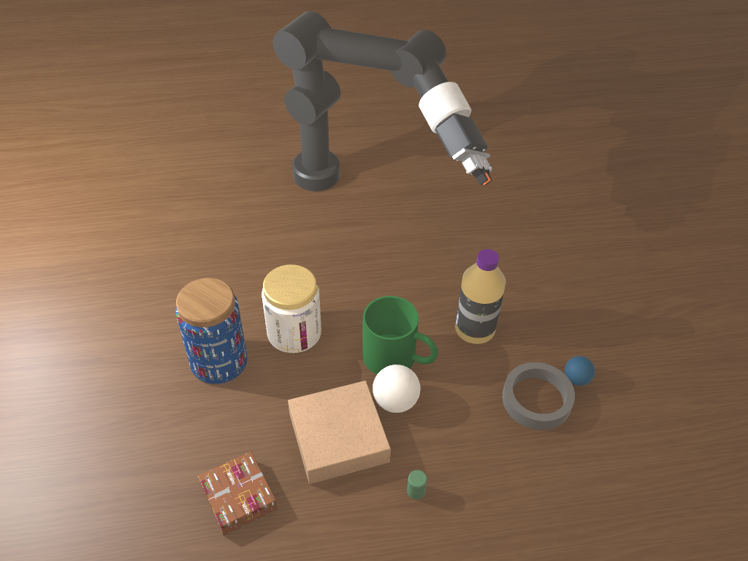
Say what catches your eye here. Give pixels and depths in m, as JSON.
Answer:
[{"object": "ball", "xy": [580, 370], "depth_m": 1.141}, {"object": "mug", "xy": [392, 324], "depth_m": 1.203}]

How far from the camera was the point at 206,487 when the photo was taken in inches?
40.42

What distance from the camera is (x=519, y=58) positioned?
5.636ft

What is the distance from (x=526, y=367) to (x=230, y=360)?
1.391 feet

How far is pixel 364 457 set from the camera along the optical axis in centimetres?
105.1

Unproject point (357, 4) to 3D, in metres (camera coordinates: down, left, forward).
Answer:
(-0.637, 0.038, 1.851)

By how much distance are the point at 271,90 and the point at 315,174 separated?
0.312m

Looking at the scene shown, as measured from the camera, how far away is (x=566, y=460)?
3.577 feet

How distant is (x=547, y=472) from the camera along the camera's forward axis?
1078 millimetres

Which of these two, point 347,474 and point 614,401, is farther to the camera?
point 614,401

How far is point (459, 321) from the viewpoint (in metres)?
1.204

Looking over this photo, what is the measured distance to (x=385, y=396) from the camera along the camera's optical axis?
1.094 meters

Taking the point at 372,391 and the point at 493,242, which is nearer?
the point at 372,391

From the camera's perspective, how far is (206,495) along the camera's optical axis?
1028 mm

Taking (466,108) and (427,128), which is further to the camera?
(427,128)

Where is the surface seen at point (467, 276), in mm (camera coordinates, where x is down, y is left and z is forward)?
(-6, -134, 1143)

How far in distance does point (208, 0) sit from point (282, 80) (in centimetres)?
36.5

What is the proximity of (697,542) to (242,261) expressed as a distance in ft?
2.573
